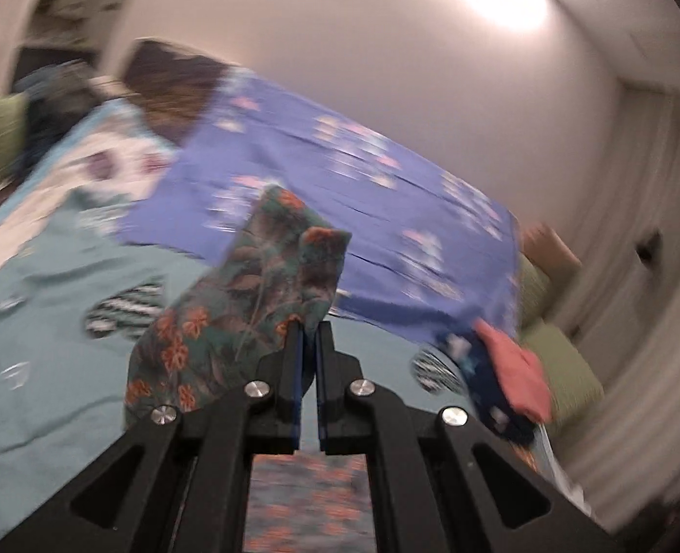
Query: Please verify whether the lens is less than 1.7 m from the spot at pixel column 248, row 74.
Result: yep
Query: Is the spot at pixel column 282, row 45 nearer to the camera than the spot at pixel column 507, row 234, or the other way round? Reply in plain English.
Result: Of the spot at pixel column 507, row 234 and the spot at pixel column 282, row 45, the camera is closer to the spot at pixel column 282, row 45.
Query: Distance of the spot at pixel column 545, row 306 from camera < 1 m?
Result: nope
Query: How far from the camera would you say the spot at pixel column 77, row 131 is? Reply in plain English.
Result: The depth at the spot at pixel column 77, row 131 is 0.505 m.
